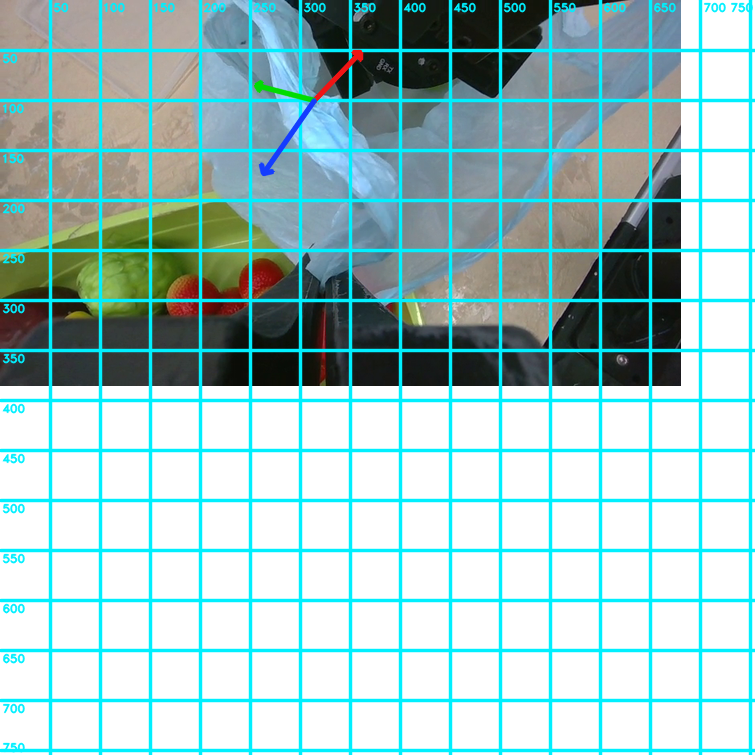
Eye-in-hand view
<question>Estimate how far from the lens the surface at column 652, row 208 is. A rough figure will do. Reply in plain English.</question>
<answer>Close to 0.33 meters.</answer>
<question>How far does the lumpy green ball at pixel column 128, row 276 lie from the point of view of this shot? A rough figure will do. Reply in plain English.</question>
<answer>Maybe 0.26 meters.</answer>
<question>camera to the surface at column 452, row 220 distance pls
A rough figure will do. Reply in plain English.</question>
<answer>Its depth is about 0.23 meters.</answer>
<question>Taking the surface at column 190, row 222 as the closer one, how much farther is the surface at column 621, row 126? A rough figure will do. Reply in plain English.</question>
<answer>About 0.07 meters further away.</answer>
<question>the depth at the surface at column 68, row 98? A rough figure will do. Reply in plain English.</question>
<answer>That's 0.36 meters.</answer>
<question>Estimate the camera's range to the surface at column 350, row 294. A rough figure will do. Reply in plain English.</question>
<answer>I'd say 0.09 meters.</answer>
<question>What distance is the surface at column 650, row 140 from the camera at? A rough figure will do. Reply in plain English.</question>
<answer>That's 0.35 meters.</answer>
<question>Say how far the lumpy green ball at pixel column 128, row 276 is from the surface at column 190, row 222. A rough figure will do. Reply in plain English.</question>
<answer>I get 0.06 meters.</answer>
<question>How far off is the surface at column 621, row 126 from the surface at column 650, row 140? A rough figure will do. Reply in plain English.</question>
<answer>My estimate is 0.03 meters.</answer>
